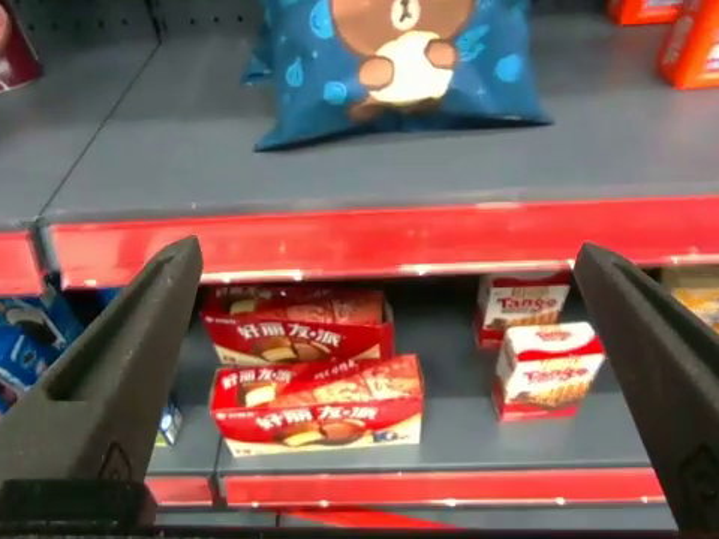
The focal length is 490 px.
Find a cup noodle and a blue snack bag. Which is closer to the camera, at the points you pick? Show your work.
Cup noodle: at (550, 354), depth: about 53.7 cm
Blue snack bag: at (391, 65), depth: about 29.7 cm
Depths: 29.7 < 53.7
Answer: blue snack bag
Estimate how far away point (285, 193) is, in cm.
30.7
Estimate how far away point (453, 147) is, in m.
0.33
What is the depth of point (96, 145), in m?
0.36
